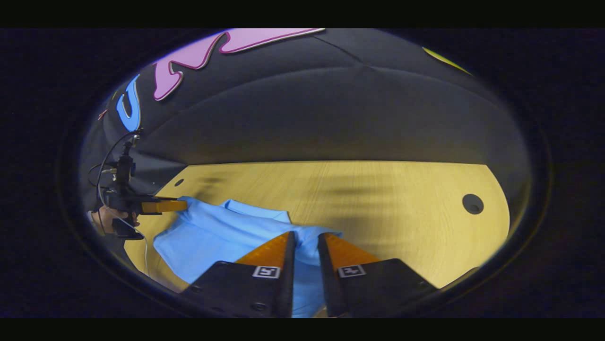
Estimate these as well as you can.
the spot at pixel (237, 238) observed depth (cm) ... 21.5
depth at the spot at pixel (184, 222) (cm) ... 26.4
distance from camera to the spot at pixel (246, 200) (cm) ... 32.4
